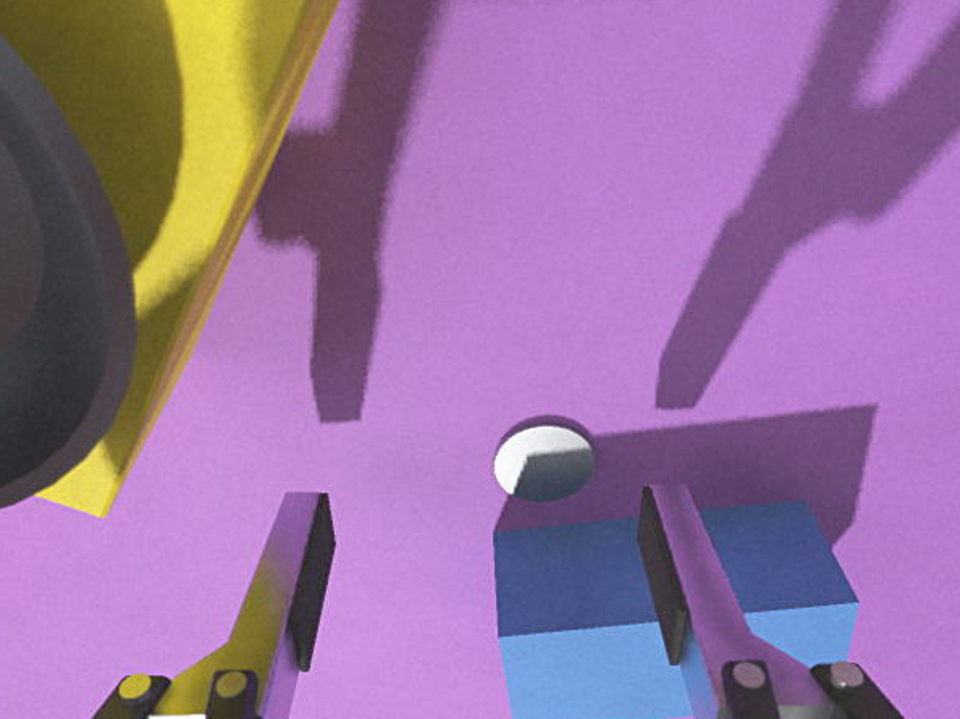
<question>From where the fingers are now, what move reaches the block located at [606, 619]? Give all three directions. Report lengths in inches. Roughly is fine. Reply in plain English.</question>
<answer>About 1 in to the right, 1 in down and 0 in back.</answer>
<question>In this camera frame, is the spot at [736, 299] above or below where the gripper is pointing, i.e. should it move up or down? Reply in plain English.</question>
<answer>It's up.</answer>
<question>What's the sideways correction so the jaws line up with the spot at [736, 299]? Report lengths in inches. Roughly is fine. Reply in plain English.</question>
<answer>Approximately 2 in to the right.</answer>
